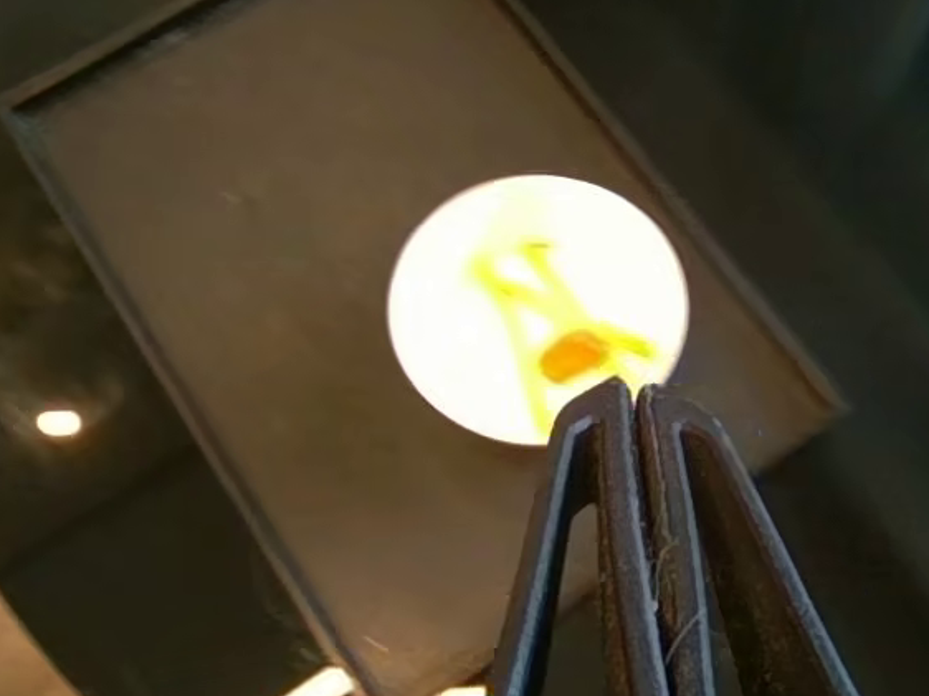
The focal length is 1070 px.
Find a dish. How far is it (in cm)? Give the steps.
Position in the image: (538, 303)
Endpoints: (404, 373), (659, 231)
Apparent span = √((659 - 404)² + (373 - 231)²) = 292 px
Physical span ≈ 12.2 cm
Distance from the camera = focal length × physical span / apparent span = 1070 × 12.2 / 292 = 44.7 cm
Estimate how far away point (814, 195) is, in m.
0.50
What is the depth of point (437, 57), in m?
0.52
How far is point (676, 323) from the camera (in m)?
0.44
